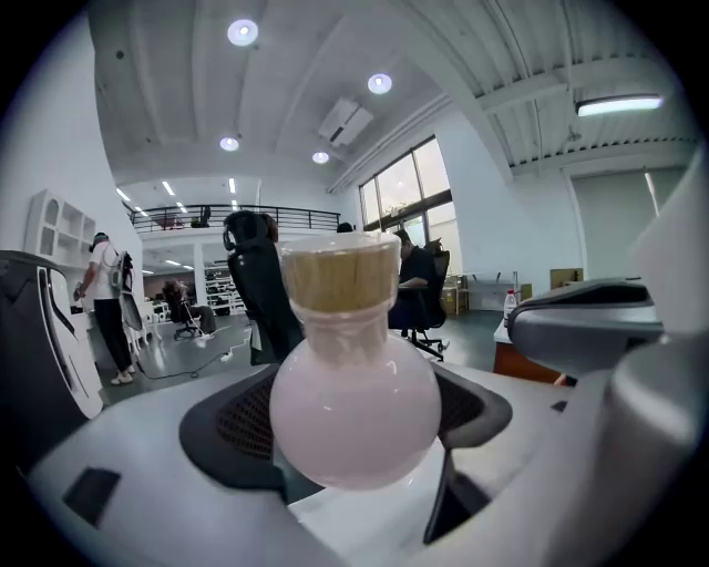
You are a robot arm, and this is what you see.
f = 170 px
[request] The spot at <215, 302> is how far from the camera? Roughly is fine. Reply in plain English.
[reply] Relative to the camera, the spot at <215, 302> sits at a depth of 4.9 metres.
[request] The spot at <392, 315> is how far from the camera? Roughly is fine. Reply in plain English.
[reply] Relative to the camera, the spot at <392, 315> sits at a depth of 1.4 metres.
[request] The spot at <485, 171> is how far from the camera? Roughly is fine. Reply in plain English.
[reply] Relative to the camera, the spot at <485, 171> sits at a depth of 2.5 metres.
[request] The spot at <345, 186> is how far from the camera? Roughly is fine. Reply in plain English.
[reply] Relative to the camera, the spot at <345, 186> sits at a depth of 6.5 metres.
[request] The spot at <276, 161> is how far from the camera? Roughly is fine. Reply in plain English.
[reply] Relative to the camera, the spot at <276, 161> sits at a depth of 5.1 metres.
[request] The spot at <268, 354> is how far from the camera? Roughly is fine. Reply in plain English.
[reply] Relative to the camera, the spot at <268, 354> sits at a depth of 0.8 metres.
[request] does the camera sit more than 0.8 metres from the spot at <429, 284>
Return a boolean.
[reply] true
